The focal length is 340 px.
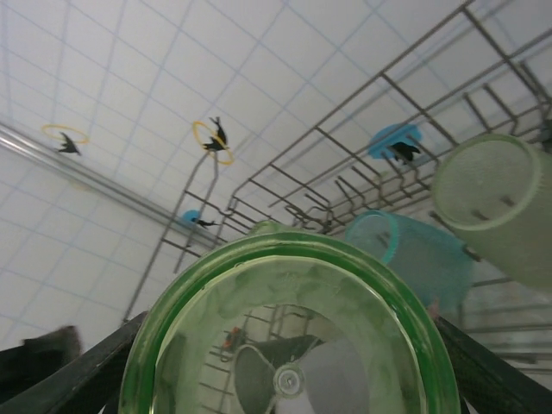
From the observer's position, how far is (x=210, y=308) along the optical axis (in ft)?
0.234

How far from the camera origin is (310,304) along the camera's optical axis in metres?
0.073

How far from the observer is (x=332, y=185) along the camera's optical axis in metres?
0.635

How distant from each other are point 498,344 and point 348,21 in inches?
14.48

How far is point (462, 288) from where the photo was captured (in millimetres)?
278

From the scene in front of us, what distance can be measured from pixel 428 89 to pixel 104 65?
0.490 metres

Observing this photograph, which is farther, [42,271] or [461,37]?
[42,271]

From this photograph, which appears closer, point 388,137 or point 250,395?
point 250,395

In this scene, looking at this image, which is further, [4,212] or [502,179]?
[4,212]

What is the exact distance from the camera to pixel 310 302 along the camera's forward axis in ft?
0.241

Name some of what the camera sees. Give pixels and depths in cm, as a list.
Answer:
- pale green cup (501, 207): 17.2 cm
- teal cup (413, 255): 25.1 cm
- translucent green cup (293, 336): 7.1 cm

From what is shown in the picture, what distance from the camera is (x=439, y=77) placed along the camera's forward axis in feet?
1.379

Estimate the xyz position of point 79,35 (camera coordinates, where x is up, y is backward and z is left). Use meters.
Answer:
(0.258, -0.501, 0.300)

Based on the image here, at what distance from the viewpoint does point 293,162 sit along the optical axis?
0.613 m

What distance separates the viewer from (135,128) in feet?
2.104

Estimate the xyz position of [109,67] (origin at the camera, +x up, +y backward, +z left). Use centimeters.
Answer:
(22.4, -53.6, 27.3)

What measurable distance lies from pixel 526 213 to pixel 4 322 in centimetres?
82.6

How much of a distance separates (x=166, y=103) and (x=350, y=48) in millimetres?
317
